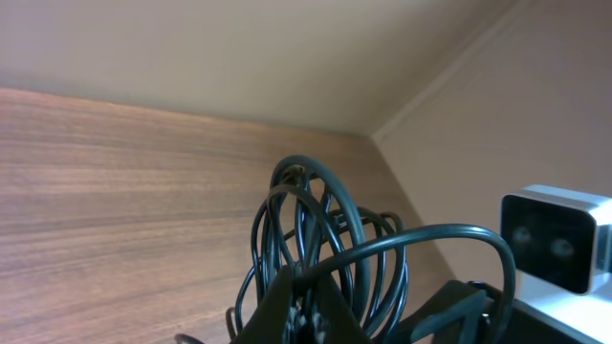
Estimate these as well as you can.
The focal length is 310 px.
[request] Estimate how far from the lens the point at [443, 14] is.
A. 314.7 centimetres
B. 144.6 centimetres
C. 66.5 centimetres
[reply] C.
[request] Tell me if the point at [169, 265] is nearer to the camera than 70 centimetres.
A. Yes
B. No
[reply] A.
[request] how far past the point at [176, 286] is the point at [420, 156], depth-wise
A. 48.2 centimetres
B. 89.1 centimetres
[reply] A.
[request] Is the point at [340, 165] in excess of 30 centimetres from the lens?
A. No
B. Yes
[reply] B.
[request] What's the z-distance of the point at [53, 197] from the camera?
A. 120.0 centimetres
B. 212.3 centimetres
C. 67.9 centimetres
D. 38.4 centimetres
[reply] D.
